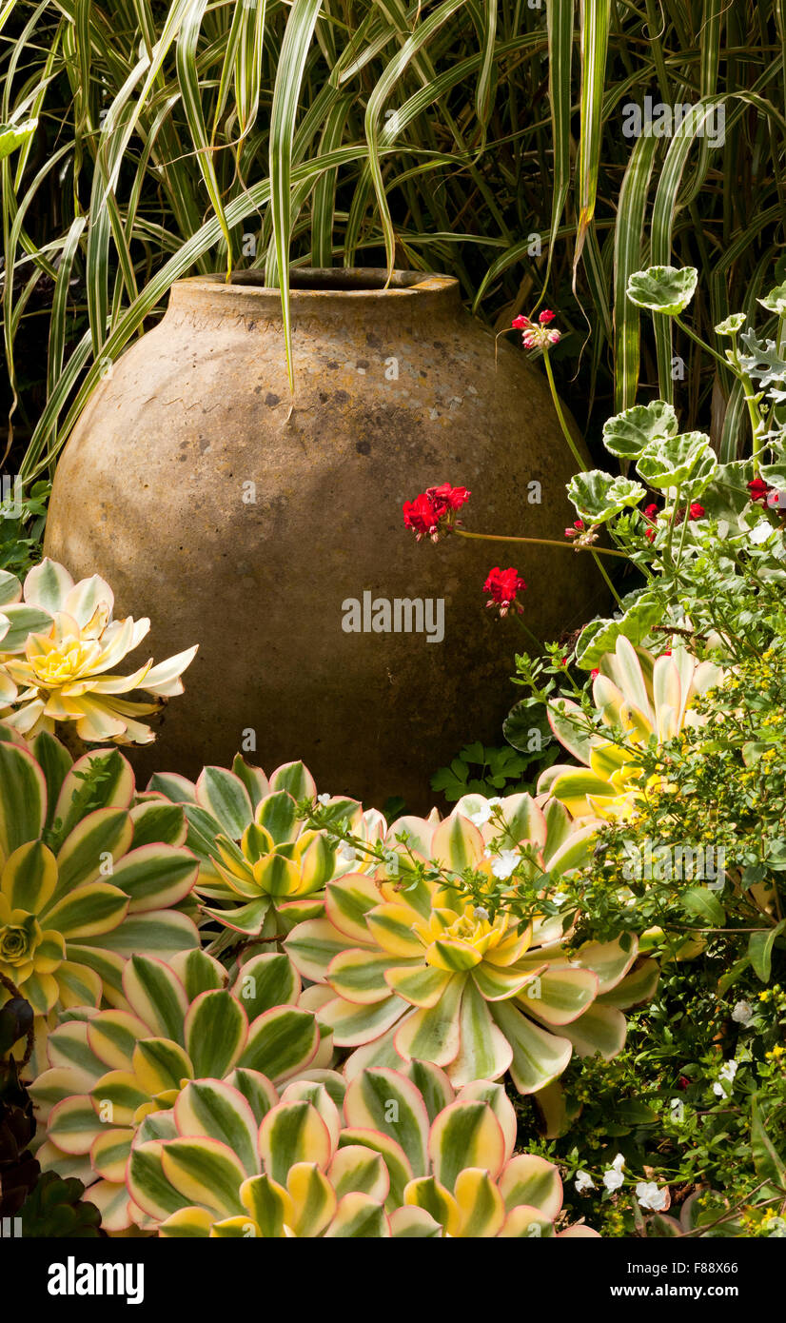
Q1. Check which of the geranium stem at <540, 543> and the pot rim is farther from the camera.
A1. pot rim

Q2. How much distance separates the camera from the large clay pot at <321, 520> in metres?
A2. 1.86

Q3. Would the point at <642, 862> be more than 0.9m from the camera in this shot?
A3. yes

